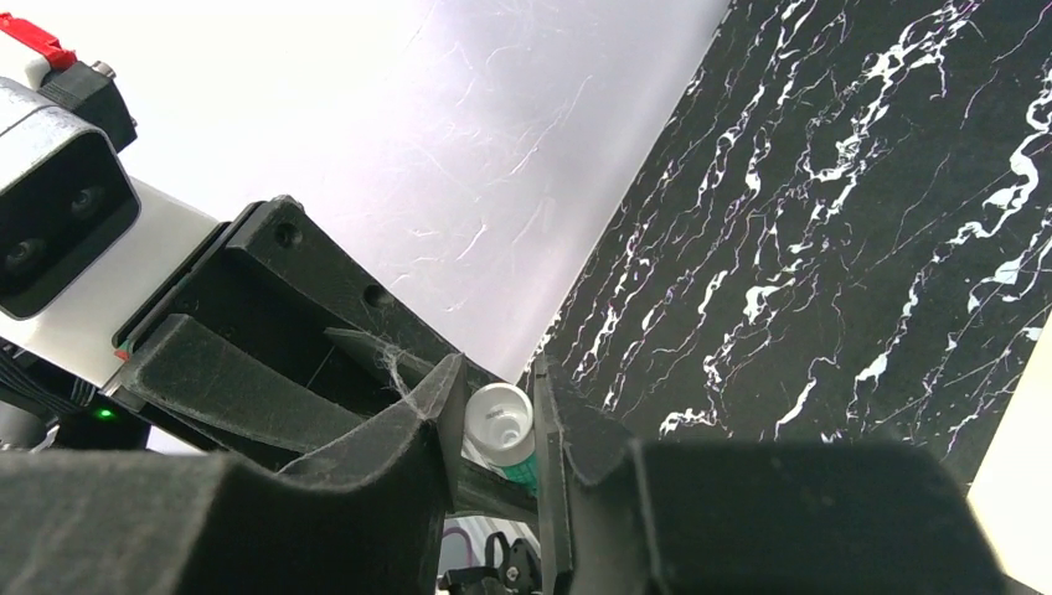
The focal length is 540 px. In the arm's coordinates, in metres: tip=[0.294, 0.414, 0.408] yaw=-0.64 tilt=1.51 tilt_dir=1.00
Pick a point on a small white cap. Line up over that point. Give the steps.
Small white cap: at (498, 418)
Going straight down, the gripper lands at: (939, 539)
Error right in the image ~ -0.002 m
Error up in the image ~ -0.014 m, after correcting for the viewing angle (in raw pixels, the point is above the landing spot)
Image right, in the arm's axes = (cos(yaw), sin(yaw)) = (cos(-0.64), sin(-0.64)) = (0.802, -0.597)
Image up, in the arm's axes = (-sin(yaw), cos(yaw)) = (0.597, 0.802)
Move = error right * image right + error up * image up = -0.002 * (0.802, -0.597) + (-0.014) * (0.597, 0.802) = (-0.010, -0.010) m
Target = tip + move = (0.294, 0.414) + (-0.010, -0.010) = (0.284, 0.404) m
Length of the move = sqrt((-0.010)**2 + (-0.010)**2) = 0.014 m
Already lined up (within 0.02 m)? 0.014 < 0.02, so yes
